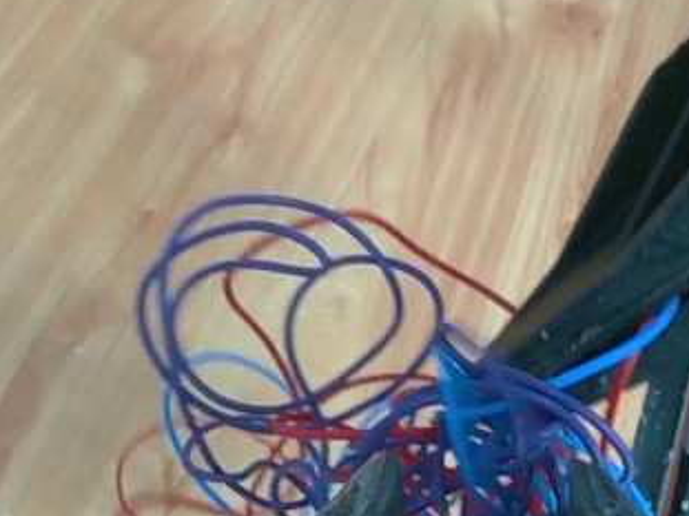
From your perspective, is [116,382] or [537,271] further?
[537,271]

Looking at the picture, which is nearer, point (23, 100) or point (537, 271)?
point (23, 100)

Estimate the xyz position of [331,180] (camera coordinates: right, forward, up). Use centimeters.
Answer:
(-0.4, 46.3, 3.5)

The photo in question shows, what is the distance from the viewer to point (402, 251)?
1.524 ft

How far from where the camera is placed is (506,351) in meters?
0.17

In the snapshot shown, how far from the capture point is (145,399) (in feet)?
1.29

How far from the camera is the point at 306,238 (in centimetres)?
43.8

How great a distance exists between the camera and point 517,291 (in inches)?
19.01

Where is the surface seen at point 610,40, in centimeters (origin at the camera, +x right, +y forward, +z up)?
(16.0, 57.5, 13.0)

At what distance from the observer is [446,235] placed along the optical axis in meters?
0.48

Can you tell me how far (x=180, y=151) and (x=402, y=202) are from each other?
10.6 centimetres

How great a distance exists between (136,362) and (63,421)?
0.120 feet

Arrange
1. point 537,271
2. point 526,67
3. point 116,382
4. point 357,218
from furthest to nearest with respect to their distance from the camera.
point 526,67, point 537,271, point 357,218, point 116,382

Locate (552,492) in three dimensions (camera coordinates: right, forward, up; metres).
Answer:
(0.035, 0.156, -0.040)

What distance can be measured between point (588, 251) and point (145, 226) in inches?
10.73

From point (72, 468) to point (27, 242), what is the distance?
91mm

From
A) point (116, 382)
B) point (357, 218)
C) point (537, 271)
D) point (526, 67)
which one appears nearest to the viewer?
point (116, 382)

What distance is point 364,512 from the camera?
114 millimetres

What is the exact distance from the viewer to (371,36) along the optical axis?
0.50 meters

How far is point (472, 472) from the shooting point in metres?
0.16

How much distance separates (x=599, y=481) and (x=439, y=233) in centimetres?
35.6

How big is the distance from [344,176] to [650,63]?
0.773 feet
